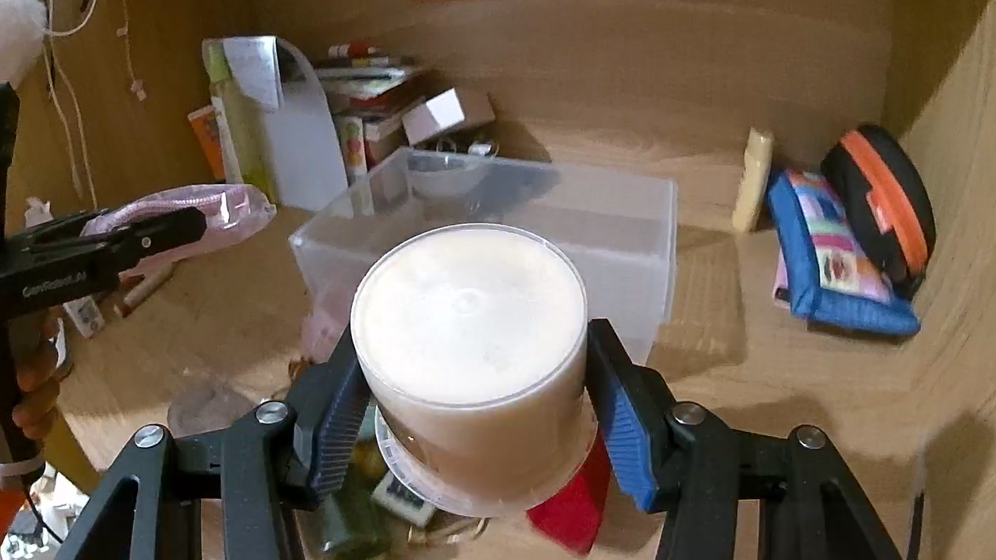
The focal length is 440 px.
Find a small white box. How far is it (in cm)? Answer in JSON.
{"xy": [462, 108], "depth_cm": 41.6}
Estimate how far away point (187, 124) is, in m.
0.465
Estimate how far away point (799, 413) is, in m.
0.207
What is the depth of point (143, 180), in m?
0.417
